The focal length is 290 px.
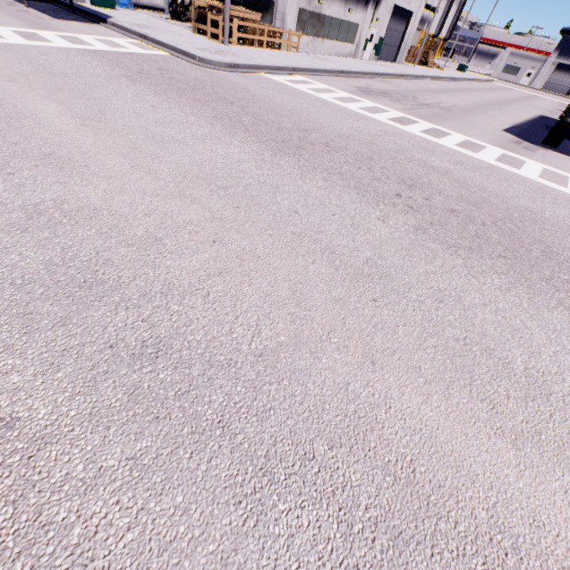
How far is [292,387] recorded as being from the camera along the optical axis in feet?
8.31

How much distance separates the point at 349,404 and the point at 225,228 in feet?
9.20

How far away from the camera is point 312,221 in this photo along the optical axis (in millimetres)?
4656

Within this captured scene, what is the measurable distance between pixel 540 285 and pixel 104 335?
19.6 ft

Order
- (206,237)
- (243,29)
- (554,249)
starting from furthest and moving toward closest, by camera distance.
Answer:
1. (243,29)
2. (554,249)
3. (206,237)

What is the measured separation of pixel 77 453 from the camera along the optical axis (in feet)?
6.28

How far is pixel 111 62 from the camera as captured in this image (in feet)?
32.5

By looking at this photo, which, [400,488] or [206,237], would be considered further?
[206,237]

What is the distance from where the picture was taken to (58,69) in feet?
26.8

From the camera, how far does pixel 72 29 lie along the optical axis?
1294 cm

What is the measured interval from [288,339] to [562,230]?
7.22 metres

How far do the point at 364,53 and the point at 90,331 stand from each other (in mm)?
37566

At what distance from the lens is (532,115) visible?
22.1 metres

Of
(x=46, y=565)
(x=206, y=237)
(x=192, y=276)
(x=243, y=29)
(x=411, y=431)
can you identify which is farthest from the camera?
(x=243, y=29)

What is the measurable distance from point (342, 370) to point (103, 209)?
370 centimetres

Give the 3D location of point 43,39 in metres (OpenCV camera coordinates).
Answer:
(-8.84, -8.96, 10.46)

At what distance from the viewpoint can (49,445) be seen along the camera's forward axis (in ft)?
6.29

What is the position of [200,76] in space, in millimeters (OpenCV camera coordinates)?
(-3196, -7890, 10852)

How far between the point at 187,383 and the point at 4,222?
3078mm

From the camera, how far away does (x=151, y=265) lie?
3288 mm

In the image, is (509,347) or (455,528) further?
(509,347)

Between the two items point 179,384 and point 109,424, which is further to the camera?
point 179,384

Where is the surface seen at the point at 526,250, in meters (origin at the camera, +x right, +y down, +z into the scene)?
(4.48, -0.64, 5.33)
